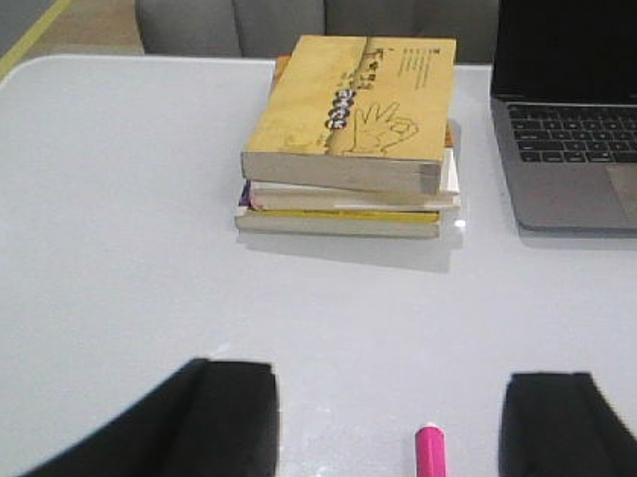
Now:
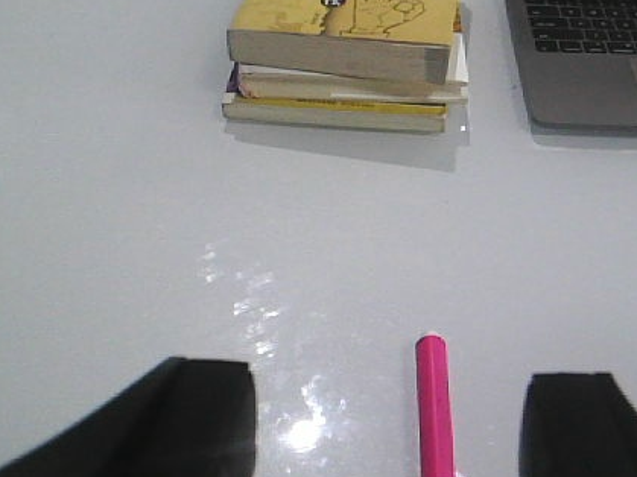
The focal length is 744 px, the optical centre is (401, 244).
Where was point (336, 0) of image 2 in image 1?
[338, 123]
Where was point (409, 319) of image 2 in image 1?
[409, 412]
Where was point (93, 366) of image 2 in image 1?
hidden
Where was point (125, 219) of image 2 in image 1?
[145, 324]
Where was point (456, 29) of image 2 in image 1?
[447, 145]
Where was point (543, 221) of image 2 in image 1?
[532, 317]
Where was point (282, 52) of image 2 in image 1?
[289, 169]
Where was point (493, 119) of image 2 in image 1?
[483, 224]
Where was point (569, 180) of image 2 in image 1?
[555, 278]
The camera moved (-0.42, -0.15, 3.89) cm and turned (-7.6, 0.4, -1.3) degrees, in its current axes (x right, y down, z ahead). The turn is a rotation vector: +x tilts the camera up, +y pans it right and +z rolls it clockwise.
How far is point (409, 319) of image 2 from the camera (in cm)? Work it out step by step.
In image 1: (409, 412)
Lens distortion: small
With the camera's turn undone = (409, 412) rotated by (7.6, -0.4, 1.3) degrees = (401, 311)
Parallax in x = 401 - 409 = -8 px, too small to triangulate
Depth by eye ≈ 40.5 cm
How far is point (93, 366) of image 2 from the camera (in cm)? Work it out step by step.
In image 1: hidden, so can't triangulate
Depth by eye ≈ 37.3 cm
